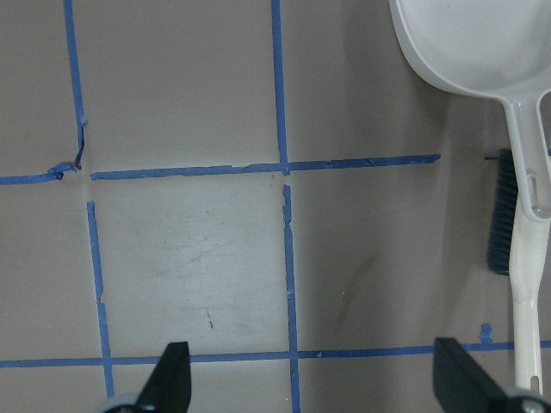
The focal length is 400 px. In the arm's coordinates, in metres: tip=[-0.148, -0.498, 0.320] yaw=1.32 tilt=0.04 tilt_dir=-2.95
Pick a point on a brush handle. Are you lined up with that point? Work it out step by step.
Brush handle: pixel (530, 234)
Where the gripper would land: (294, 233)
Error right in the picture ≈ 0.251 m
Error up in the picture ≈ 0.003 m
Picture right, in the arm's axes = (cos(yaw), sin(yaw)) = (cos(1.32), sin(1.32)) = (0.248, 0.969)
Picture up, in the arm's axes = (-sin(yaw), cos(yaw)) = (-0.969, 0.248)
Move = error right * picture right + error up * picture up = 0.251 * (0.248, 0.969) + 0.003 * (-0.969, 0.248) = (0.059, 0.244) m
Goal = tip + move = (-0.148, -0.498) + (0.059, 0.244) = (-0.089, -0.254) m
Distance to move = sqrt(0.059^2 + 0.244^2) = 0.251 m
Lined up (within 0.02 m)? 0.251 >= 0.02, so no
